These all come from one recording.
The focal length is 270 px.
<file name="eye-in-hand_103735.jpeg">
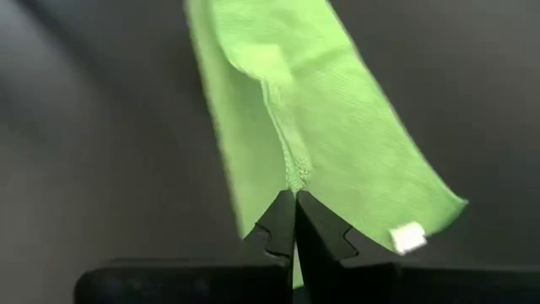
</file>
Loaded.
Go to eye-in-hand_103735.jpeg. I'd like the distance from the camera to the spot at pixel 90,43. 12.9 inches
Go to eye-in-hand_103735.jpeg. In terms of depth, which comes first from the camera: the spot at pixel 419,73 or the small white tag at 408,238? the small white tag at 408,238
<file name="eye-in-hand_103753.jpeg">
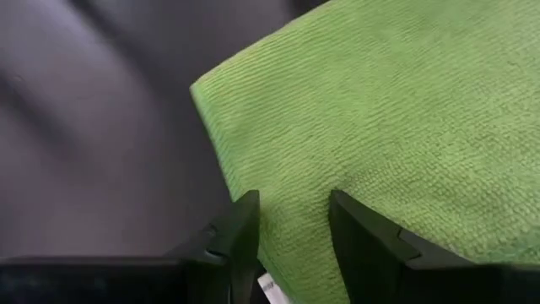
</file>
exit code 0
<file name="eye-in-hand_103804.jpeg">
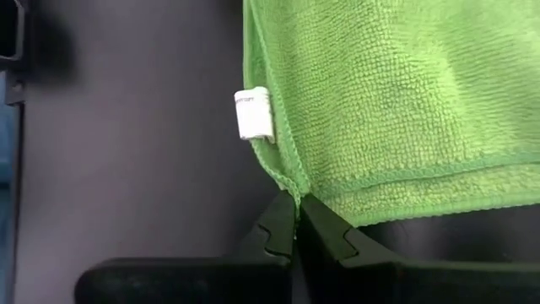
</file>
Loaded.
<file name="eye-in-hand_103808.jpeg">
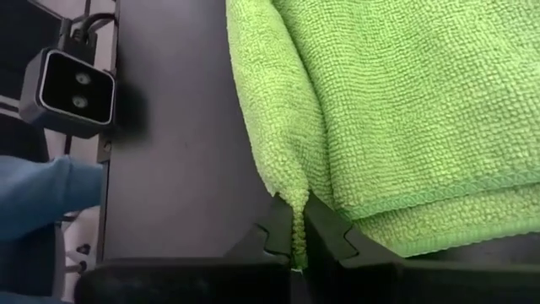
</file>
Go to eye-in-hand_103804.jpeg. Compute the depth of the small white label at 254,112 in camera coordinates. 4.7 inches
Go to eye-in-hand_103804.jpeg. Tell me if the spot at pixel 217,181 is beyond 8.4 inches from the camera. no
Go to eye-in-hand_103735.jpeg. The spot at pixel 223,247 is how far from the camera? 8.8 inches
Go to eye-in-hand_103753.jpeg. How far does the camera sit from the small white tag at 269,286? 4.3 inches
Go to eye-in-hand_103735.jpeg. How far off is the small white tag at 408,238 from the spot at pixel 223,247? 5.8 inches
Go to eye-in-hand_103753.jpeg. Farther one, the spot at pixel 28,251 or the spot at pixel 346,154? the spot at pixel 28,251
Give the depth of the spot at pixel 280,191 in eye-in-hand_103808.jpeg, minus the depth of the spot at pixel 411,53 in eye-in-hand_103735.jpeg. -7.3 inches
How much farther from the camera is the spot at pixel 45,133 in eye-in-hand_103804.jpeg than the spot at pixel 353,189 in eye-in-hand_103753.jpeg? 2.4 inches
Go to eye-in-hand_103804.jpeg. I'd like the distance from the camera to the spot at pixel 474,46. 4.4 inches
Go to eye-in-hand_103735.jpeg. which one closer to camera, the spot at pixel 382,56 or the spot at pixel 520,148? the spot at pixel 520,148
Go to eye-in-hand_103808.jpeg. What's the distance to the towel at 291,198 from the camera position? 3.7 inches
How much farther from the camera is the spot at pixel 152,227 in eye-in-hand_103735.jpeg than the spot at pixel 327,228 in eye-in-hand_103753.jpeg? 5.1 inches
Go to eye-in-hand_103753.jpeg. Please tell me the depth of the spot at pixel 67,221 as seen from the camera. 5.7 inches
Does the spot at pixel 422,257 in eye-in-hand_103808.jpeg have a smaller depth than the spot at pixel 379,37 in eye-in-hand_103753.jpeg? yes
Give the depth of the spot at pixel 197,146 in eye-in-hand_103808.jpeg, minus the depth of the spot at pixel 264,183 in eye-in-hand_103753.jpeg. 1.9 inches
